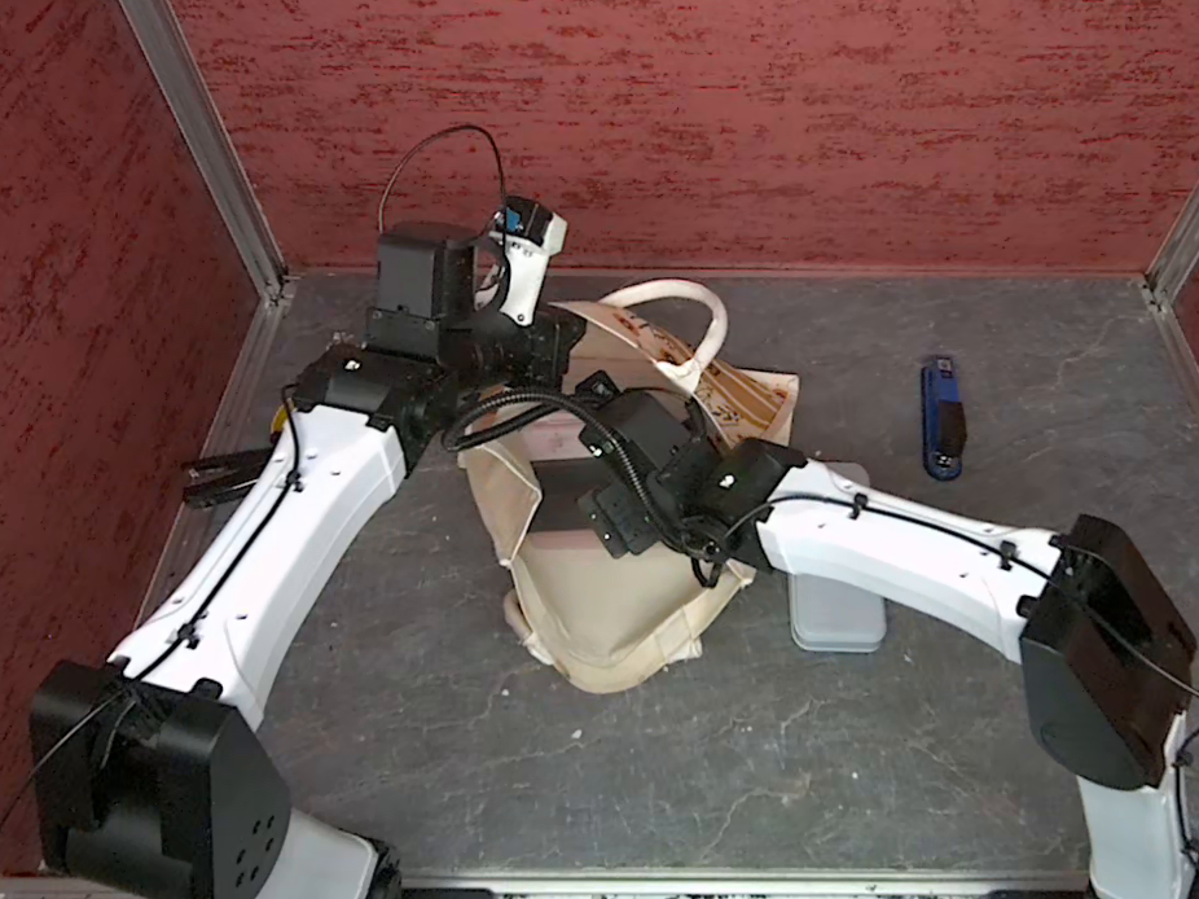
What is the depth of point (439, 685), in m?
0.891
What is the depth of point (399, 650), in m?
0.913
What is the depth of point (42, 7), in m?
0.830
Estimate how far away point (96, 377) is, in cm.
90.0
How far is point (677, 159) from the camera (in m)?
1.119
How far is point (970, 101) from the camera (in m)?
1.058
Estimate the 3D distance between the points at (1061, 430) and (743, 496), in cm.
60.8
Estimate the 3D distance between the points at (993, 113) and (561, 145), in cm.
50.1
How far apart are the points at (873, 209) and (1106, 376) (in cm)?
34.9
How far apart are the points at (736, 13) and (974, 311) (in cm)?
49.1
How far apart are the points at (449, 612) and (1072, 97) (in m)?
0.876
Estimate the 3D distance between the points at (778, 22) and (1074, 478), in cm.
59.0
